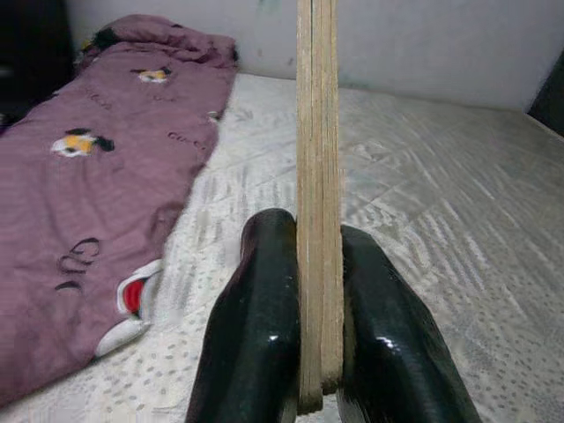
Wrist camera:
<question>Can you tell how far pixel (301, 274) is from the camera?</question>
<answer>Approx. 2.7in.</answer>
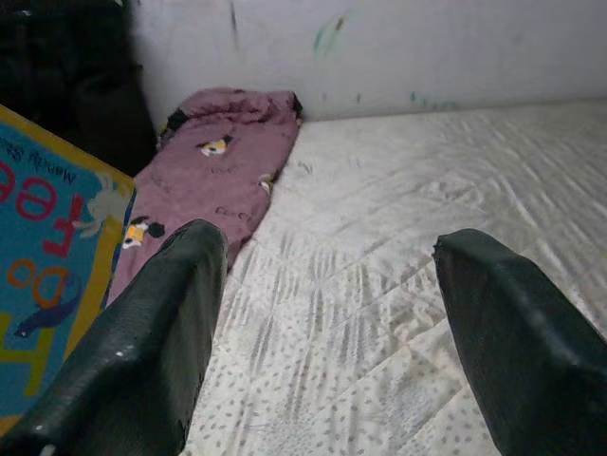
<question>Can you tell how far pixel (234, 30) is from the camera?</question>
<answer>Approx. 50.6in.</answer>
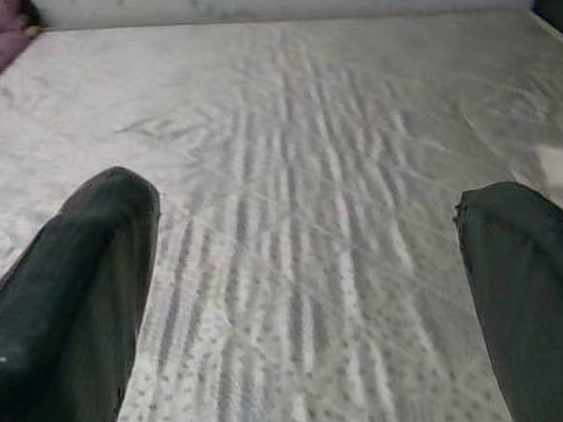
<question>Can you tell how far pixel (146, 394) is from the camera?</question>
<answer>Approx. 21.6in.</answer>
